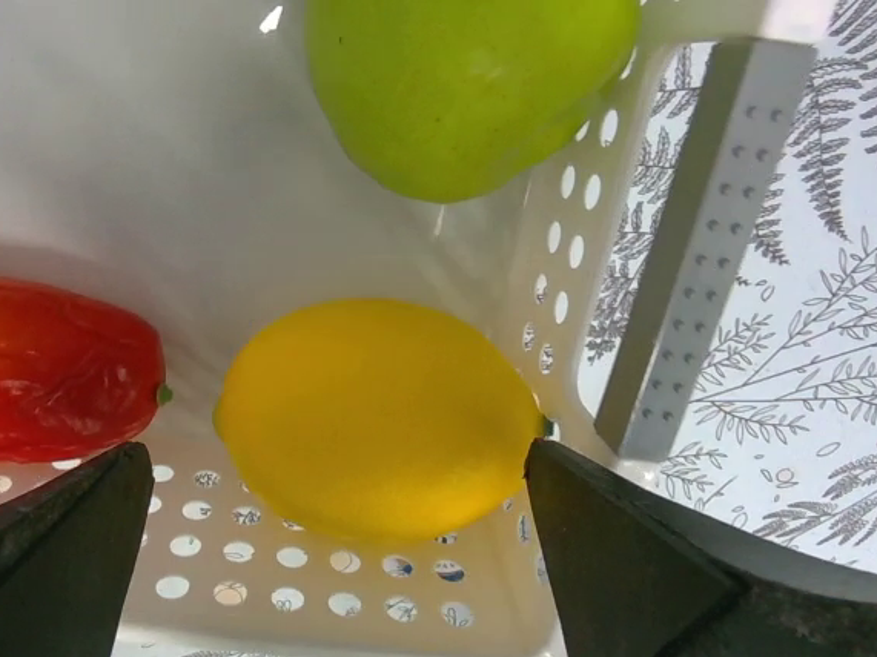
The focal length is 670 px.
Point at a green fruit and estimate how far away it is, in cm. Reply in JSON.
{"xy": [458, 83], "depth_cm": 12.6}
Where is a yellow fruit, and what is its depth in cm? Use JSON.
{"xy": [377, 418], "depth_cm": 15.6}
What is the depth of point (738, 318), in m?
0.214
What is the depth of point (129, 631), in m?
0.156
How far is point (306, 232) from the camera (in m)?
0.199
